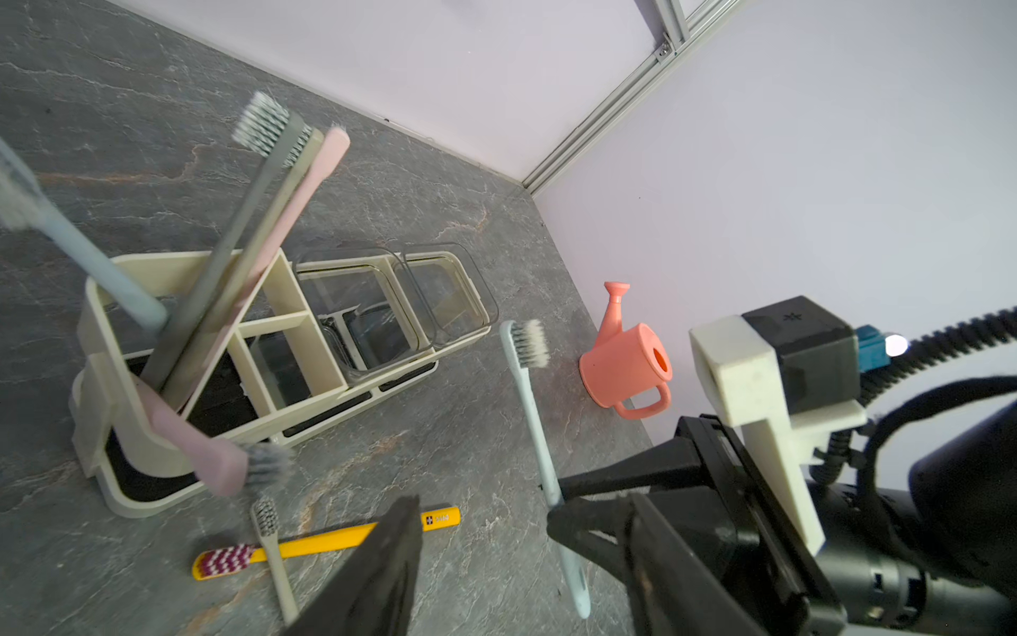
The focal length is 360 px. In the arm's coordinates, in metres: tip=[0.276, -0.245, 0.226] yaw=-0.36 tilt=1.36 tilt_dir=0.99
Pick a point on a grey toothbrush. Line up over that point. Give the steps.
Grey toothbrush: pixel (270, 129)
Going straight down, the gripper lands at: (249, 615)
Offset right in the image: about -0.104 m (as if seen from straight overhead; perspective puts the point's pixel right of the landing spot)
Offset up in the image: about 0.109 m
Image right, in the arm's axes = (cos(yaw), sin(yaw)) = (cos(-0.36), sin(-0.36)) = (0.936, -0.352)
Image up, in the arm's axes = (-sin(yaw), cos(yaw)) = (0.352, 0.936)
Move = offset right * image right + offset up * image up = -0.104 * (0.936, -0.352) + 0.109 * (0.352, 0.936) = (-0.059, 0.139) m
New position = tip + move = (0.276, -0.245) + (-0.059, 0.139) = (0.217, -0.106) m
Length of the move = sqrt((-0.059)^2 + 0.139^2) = 0.151 m
Lined up to begin with (within 0.02 m)? 0.151 >= 0.02, so no
